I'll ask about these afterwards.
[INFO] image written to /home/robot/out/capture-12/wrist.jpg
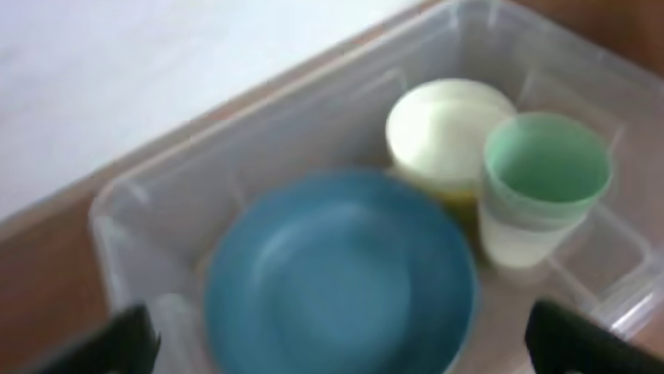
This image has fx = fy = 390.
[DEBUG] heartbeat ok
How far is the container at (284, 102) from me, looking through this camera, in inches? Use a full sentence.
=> The container at (284, 102) lies at roughly 13.1 inches from the camera.
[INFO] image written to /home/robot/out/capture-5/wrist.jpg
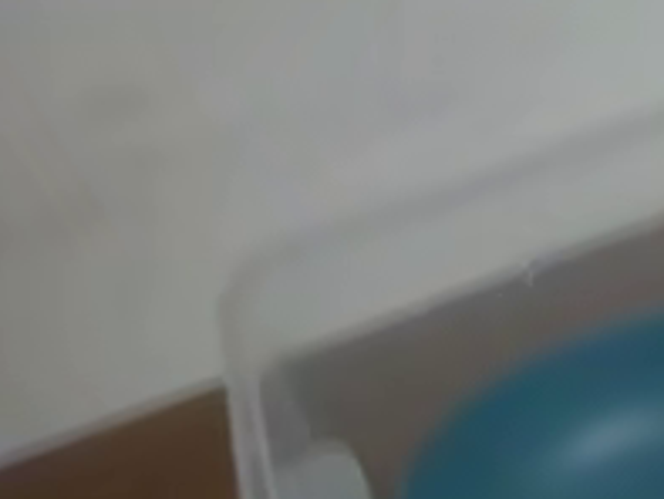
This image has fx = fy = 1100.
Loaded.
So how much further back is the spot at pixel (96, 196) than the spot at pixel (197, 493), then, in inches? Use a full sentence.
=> Relative to the spot at pixel (197, 493), the spot at pixel (96, 196) is further back by 3.2 inches.
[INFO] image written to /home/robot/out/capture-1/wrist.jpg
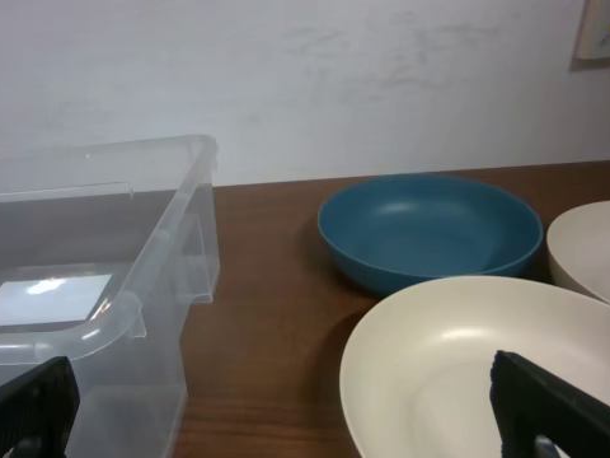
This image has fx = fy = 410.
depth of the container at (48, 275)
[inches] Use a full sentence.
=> In camera coordinates, the container at (48, 275) has a depth of 17.1 inches.
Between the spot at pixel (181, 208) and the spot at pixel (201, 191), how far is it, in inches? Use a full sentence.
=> The real-world distance between the spot at pixel (201, 191) and the spot at pixel (181, 208) is approximately 3.5 inches.
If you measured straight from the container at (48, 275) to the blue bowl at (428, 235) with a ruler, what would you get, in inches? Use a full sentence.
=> The 3D distance between the container at (48, 275) and the blue bowl at (428, 235) comes to 16.7 inches.
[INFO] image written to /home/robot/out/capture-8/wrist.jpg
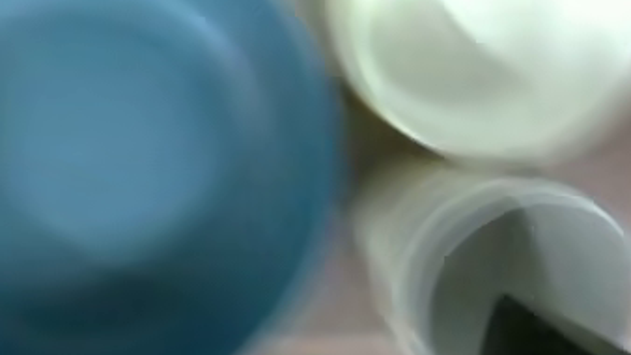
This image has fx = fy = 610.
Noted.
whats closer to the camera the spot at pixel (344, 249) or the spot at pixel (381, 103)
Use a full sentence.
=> Measured from the camera, the closer of the spot at pixel (344, 249) and the spot at pixel (381, 103) is the spot at pixel (381, 103).
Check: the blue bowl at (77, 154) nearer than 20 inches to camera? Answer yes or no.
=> Yes.
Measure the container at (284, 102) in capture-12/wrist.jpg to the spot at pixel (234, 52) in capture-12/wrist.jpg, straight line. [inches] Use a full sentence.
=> The distance of the container at (284, 102) in capture-12/wrist.jpg from the spot at pixel (234, 52) in capture-12/wrist.jpg is about 8.7 inches.
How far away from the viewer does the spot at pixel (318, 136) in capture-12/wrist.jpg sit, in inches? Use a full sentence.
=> The camera sees the spot at pixel (318, 136) in capture-12/wrist.jpg at a depth of 14.5 inches.
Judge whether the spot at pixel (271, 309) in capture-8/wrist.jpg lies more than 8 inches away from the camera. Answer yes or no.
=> Yes.
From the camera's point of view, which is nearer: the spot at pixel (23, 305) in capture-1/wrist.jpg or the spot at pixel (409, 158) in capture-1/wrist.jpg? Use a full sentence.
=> Of the spot at pixel (23, 305) in capture-1/wrist.jpg and the spot at pixel (409, 158) in capture-1/wrist.jpg, the lower depth value goes to the spot at pixel (23, 305) in capture-1/wrist.jpg.
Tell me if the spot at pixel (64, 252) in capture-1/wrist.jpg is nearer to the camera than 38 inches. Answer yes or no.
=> Yes.
